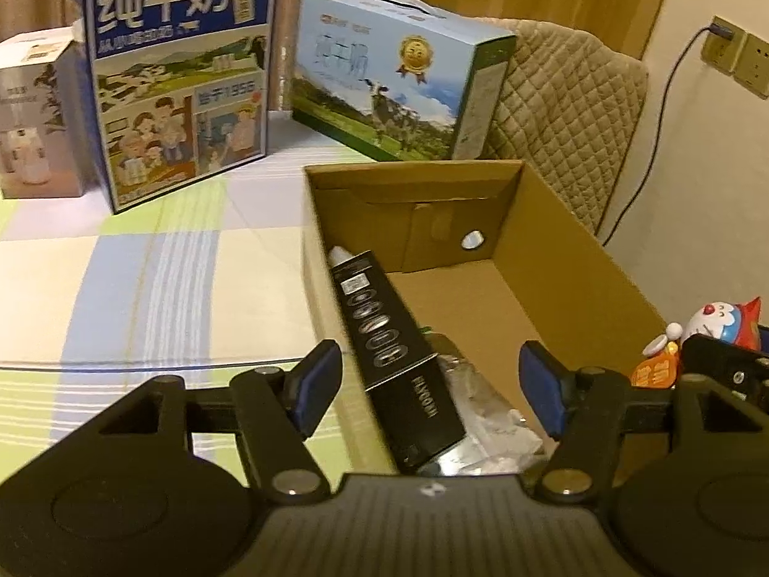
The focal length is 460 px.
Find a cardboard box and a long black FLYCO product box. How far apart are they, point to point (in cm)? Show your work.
Cardboard box: at (395, 75), depth ≈ 54.6 cm
Long black FLYCO product box: at (419, 419), depth ≈ 23.8 cm
Gap across the image ≈ 30.1 cm
Depth gap = 54.6 - 23.8 = 30.8 cm
Total distance = √(gap across the image² + depth gap²) = √(30.1² + 30.8²) = 43.1 cm
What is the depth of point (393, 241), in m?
0.439
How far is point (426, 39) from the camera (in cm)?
50.3
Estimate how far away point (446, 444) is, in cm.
25.3
